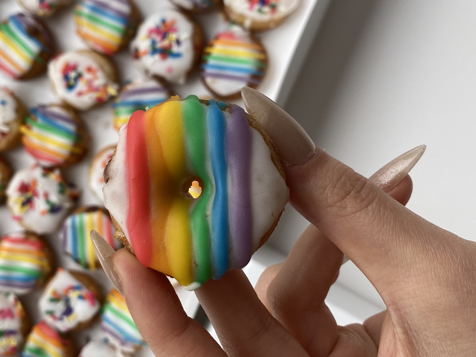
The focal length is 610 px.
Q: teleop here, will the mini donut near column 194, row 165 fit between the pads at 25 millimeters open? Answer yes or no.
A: no
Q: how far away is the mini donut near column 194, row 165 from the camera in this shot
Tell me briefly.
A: 151 millimeters, roughly.
